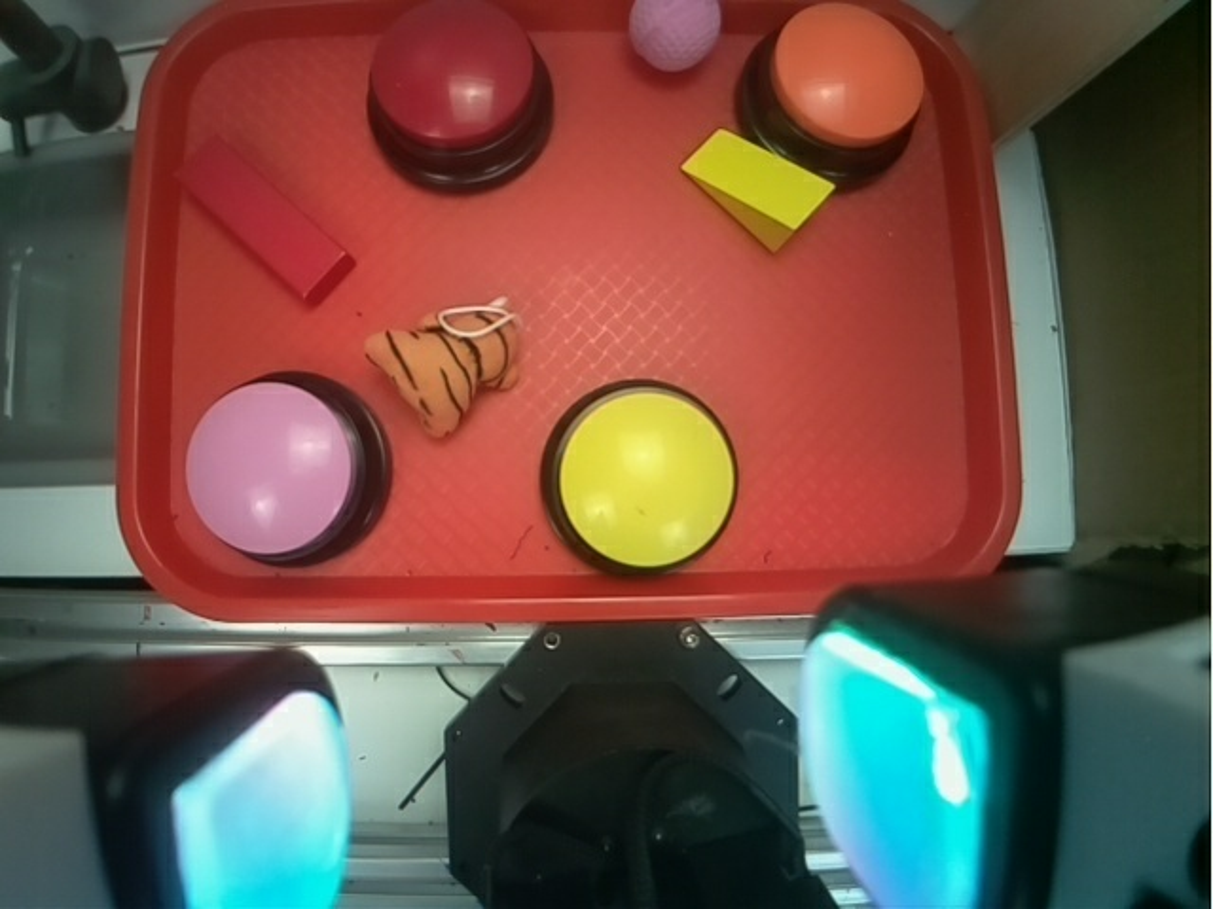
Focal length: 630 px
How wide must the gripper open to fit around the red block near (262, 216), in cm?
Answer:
Around 2.8 centimetres, I'd say.
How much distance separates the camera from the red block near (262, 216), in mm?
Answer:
Around 272 millimetres.
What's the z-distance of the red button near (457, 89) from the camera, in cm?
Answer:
Roughly 25.5 centimetres from the viewpoint.
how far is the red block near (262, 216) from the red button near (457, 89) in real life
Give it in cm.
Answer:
About 10.3 centimetres, straight-line.
